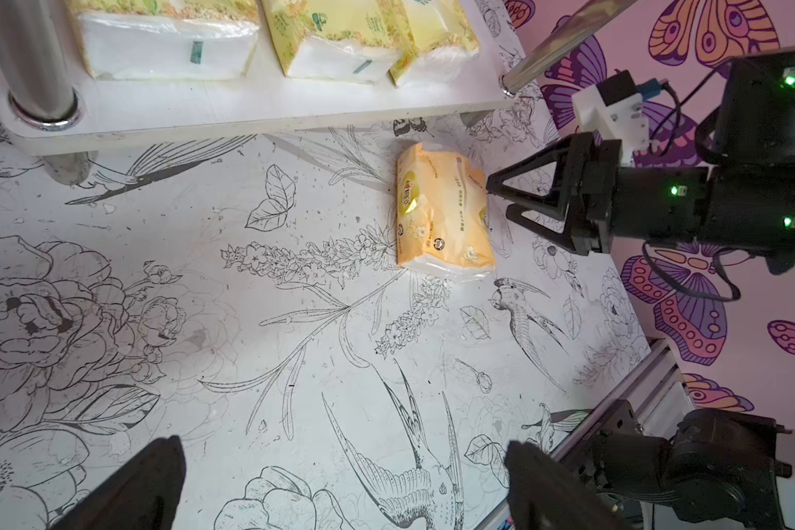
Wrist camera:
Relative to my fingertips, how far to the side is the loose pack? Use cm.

right by 9.3

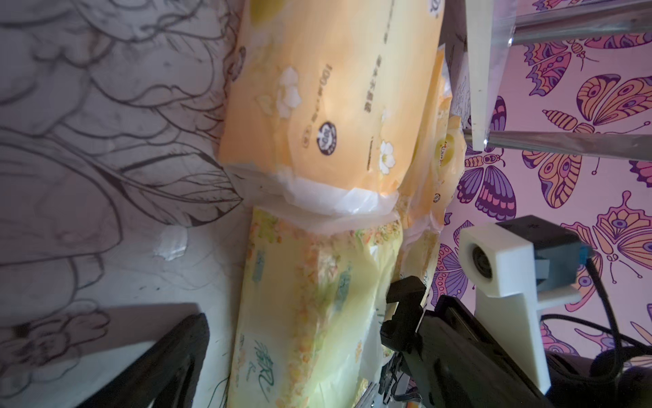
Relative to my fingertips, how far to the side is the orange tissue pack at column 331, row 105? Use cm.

right by 0.5

